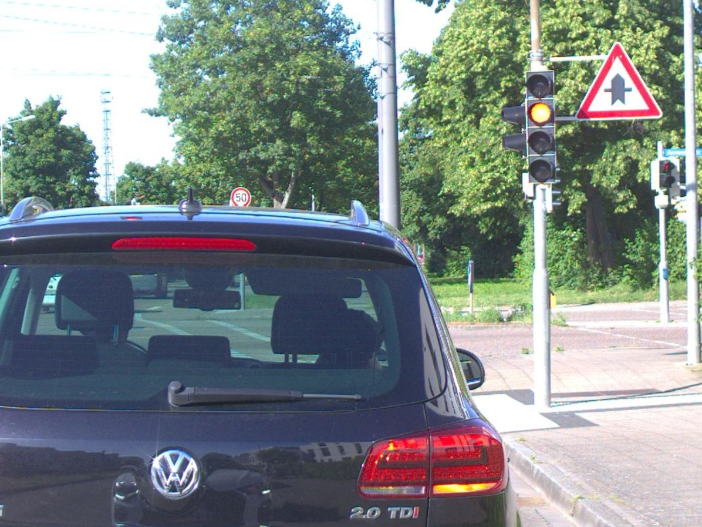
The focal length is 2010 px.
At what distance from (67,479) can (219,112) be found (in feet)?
206

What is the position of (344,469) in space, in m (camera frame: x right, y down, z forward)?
(-0.02, 0.47, 4.67)

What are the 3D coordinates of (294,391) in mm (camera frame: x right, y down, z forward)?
(-133, 302, 4773)

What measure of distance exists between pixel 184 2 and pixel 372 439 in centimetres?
6466

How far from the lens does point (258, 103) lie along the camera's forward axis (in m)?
66.7

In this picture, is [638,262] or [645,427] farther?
[638,262]

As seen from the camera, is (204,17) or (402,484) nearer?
(402,484)

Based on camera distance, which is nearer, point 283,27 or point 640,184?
point 640,184

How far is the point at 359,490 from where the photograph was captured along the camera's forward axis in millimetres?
4648

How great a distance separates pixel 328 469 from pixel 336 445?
0.06 metres

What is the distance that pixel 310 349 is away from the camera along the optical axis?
4.83 metres

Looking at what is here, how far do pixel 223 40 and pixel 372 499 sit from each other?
6413cm

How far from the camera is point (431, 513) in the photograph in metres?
4.80

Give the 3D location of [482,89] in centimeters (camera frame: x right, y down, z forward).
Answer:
(338, -443, 5163)

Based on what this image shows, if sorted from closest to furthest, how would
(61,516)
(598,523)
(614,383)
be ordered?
(61,516), (598,523), (614,383)

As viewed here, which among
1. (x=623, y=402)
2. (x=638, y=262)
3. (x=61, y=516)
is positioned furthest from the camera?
(x=638, y=262)

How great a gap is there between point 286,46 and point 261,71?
116cm

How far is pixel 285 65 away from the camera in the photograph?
67.7 meters

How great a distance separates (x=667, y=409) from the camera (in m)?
18.9

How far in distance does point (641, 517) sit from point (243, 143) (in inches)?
2266

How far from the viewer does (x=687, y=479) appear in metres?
12.9

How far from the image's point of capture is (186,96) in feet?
223

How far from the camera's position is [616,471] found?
1353 cm
